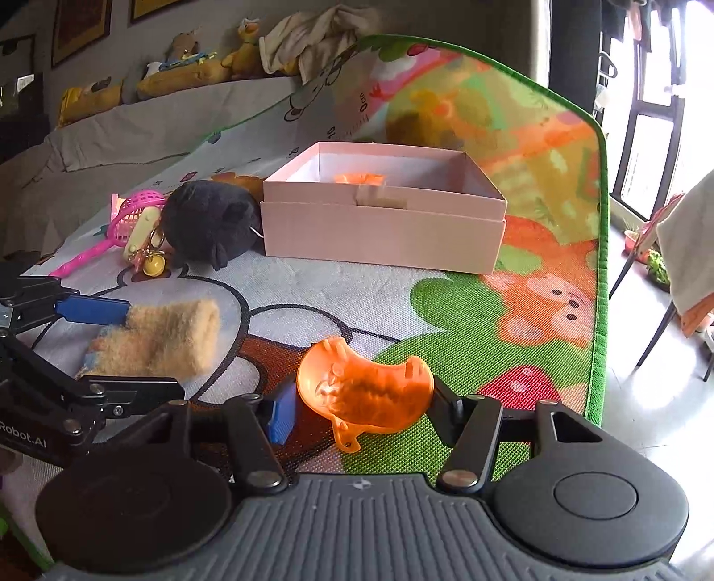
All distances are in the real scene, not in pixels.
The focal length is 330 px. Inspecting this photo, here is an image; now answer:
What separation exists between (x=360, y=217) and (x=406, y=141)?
0.989 feet

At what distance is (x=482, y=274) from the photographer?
0.267 metres

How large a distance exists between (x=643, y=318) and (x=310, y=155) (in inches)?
65.29

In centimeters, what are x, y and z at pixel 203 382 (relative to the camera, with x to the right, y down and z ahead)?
(-8.7, 4.4, 16.3)

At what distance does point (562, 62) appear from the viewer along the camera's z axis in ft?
2.364

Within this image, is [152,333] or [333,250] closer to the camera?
[152,333]

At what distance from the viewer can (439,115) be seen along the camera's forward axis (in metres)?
0.437

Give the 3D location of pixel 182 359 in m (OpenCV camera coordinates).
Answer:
(-0.092, 0.029, 0.151)

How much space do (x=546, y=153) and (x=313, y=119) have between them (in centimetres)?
52.5

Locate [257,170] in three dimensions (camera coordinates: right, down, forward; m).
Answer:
(-0.183, -0.229, 0.529)

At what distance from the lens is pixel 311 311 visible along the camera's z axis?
22.0cm

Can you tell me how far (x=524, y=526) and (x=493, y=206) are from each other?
0.234 m

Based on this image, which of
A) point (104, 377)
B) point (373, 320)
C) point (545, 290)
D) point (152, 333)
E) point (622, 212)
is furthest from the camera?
point (622, 212)

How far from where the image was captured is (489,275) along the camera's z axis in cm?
27.3

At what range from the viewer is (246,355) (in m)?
0.183

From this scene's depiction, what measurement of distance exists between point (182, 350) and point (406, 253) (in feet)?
0.597

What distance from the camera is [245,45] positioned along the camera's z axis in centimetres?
98.9

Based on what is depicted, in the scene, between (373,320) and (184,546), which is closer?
(184,546)

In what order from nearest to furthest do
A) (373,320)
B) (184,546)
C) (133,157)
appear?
(184,546)
(373,320)
(133,157)

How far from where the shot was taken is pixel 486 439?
0.235 ft

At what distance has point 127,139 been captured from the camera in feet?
3.567

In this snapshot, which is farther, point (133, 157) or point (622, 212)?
point (622, 212)

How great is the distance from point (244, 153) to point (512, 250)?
715mm
